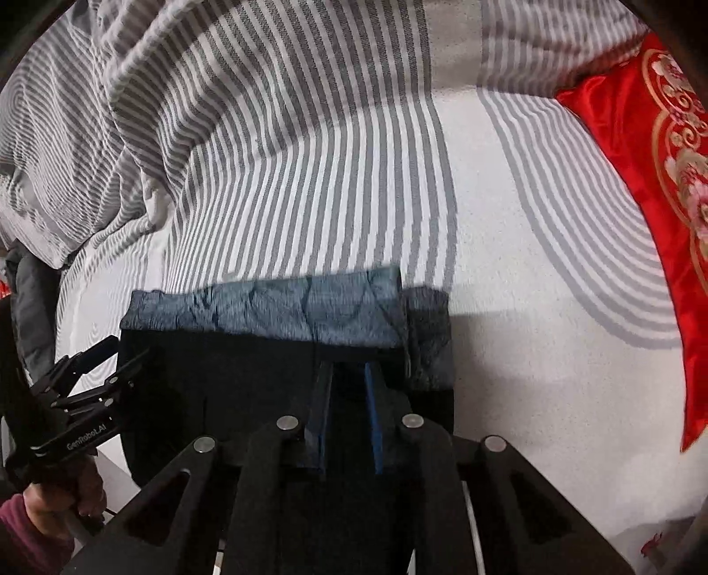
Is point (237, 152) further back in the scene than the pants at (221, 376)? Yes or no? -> Yes.
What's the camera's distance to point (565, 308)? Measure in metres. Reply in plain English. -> Point (565, 308) lies at roughly 0.148 m from the camera.
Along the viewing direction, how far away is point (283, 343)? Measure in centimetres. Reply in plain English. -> The estimated depth of point (283, 343) from the camera is 13.6 cm.
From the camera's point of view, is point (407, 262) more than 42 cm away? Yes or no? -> No.
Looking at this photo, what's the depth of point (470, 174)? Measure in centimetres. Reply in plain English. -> The camera is separated from point (470, 174) by 19.3 cm.
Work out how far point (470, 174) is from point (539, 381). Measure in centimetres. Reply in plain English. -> The real-world distance between point (470, 174) and point (539, 381) is approximately 16.8 cm.
